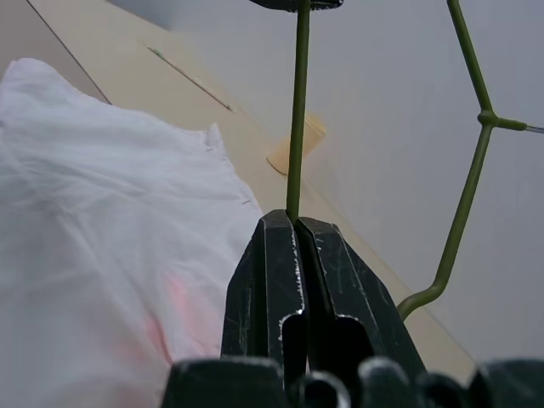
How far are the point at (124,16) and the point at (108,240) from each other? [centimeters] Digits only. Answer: 76.3
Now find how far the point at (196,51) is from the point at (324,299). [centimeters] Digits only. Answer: 87.7
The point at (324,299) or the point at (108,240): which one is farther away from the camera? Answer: point at (108,240)
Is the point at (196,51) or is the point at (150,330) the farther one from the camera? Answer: point at (196,51)
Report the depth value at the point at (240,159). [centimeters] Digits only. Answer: 57.9
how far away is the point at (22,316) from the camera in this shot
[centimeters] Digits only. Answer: 18.5
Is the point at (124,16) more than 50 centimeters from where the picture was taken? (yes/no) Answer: yes
